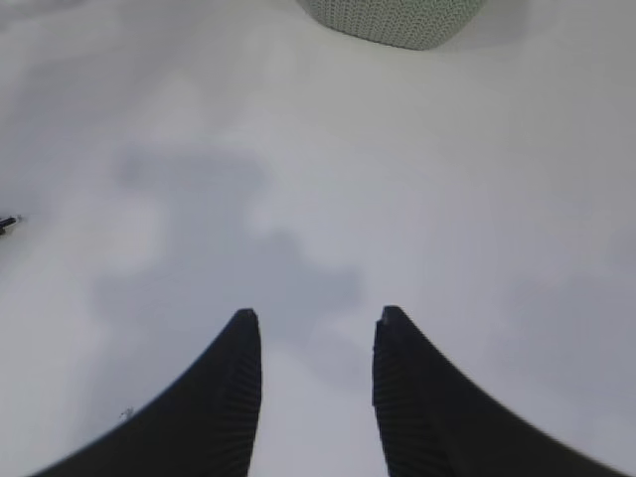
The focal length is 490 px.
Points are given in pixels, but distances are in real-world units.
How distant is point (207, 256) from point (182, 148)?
81mm

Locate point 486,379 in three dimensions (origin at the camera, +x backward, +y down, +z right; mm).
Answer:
(-311, 101, 106)

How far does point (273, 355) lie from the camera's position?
0.994 feet

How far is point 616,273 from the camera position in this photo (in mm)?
344

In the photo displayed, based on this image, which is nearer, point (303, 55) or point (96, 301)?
point (96, 301)

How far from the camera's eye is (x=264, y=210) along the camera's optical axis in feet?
1.095

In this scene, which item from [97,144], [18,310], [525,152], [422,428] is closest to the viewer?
[422,428]

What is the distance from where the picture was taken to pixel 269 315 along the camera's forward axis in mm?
311

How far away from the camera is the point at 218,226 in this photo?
1.072 feet

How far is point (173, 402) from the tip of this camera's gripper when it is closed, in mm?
48

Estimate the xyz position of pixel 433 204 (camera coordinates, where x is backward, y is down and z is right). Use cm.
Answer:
(-34.8, -1.1, 8.1)

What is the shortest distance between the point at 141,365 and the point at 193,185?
120mm

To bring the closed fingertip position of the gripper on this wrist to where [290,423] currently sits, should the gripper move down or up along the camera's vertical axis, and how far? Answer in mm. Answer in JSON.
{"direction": "down", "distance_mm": 96}

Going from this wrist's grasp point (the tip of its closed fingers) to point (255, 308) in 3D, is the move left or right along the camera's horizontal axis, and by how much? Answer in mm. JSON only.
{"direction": "left", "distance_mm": 40}

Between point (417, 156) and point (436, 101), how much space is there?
0.168 feet

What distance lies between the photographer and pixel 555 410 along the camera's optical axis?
0.309 meters

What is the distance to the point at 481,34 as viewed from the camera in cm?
40.4

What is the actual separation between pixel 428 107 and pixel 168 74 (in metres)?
0.197

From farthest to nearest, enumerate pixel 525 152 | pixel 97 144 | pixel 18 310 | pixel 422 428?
pixel 525 152 > pixel 97 144 > pixel 18 310 > pixel 422 428

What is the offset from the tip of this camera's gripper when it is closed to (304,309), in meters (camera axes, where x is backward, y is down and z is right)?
(-0.193, 0.032, -0.009)

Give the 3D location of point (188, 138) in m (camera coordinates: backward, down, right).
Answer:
(-0.345, -0.058, -0.093)

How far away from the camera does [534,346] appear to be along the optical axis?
0.322 metres

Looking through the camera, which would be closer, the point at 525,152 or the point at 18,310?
the point at 18,310

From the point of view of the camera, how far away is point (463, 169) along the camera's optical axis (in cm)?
36.0

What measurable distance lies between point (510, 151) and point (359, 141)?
11.5 cm

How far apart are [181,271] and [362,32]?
22.5 centimetres

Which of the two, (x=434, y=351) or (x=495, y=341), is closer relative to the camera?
(x=434, y=351)
